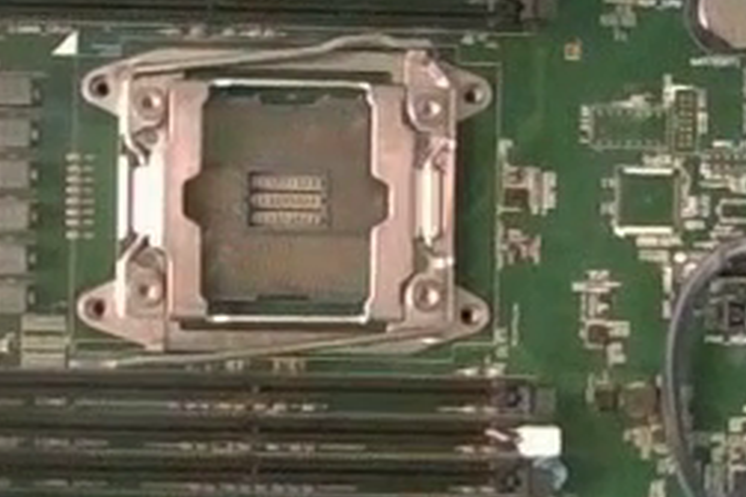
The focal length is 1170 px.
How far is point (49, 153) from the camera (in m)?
0.30
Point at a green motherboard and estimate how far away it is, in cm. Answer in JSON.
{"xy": [218, 212], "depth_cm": 29.7}
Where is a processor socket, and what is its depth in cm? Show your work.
Pixel: (286, 174)
Endpoints: (120, 194), (453, 194)
Size in the image = 453 − 120 = 333 px
Actual size ≈ 8.4 cm
Depth = focal length × actual size / size in the image = 1170 × 8.4 / 333 = 29.5 cm
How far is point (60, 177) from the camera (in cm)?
30.0
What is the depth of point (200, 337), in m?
0.30
